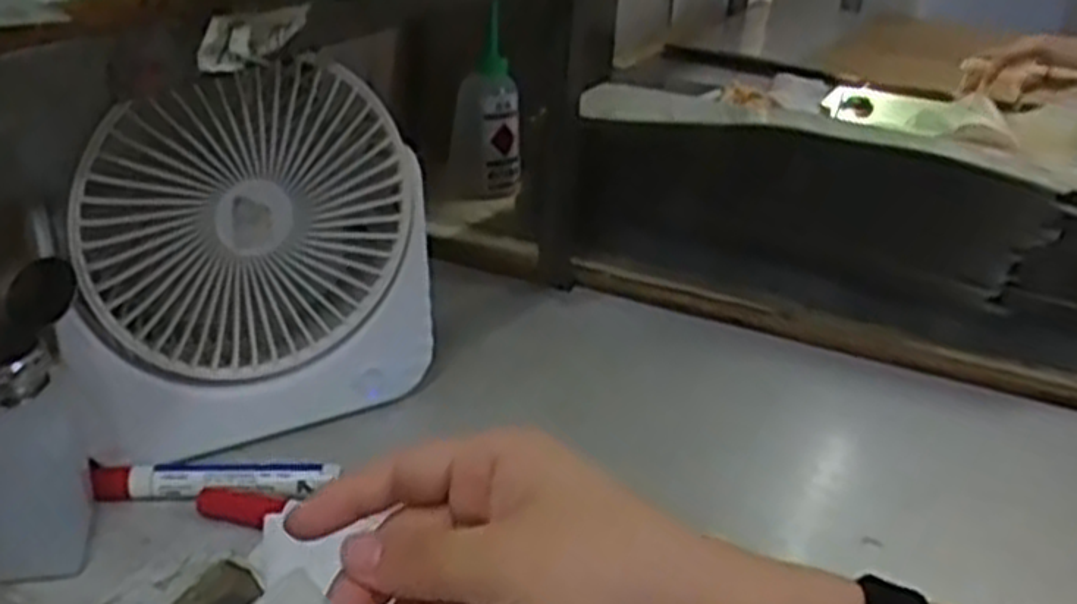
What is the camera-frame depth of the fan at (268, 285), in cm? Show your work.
Edges: (245, 72), (245, 443)
Physical span across the view ≈ 18.4 cm
Span in the image = 443 - 72 = 371 px
Focal length ≈ 1090 px
Distance from the camera = focal length * physical span / span in the image = 1090 * 18.4 / 371 = 54.1 cm
